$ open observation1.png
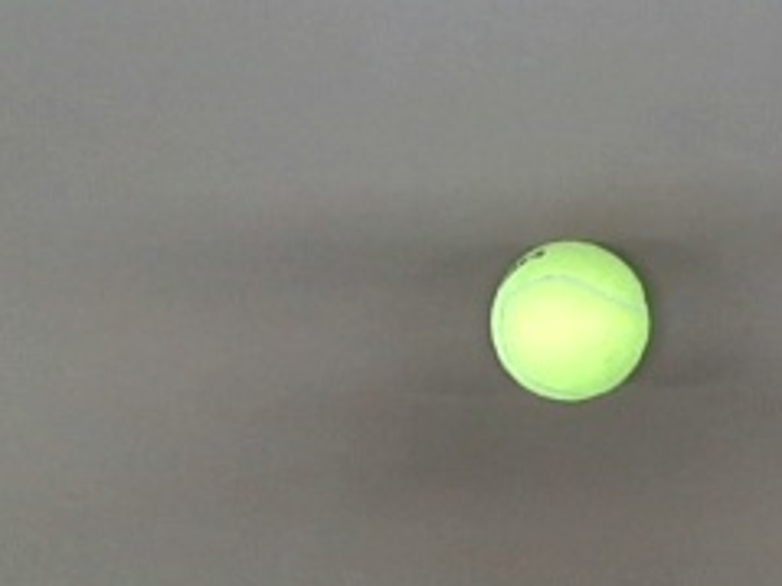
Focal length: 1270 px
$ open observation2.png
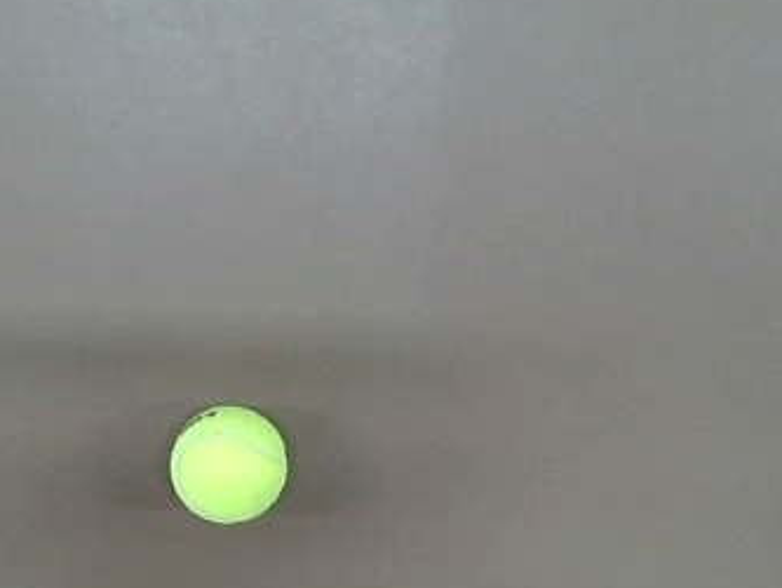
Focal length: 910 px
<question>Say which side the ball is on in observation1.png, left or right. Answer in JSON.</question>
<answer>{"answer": "right"}</answer>
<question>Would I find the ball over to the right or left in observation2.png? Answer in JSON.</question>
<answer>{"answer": "left"}</answer>
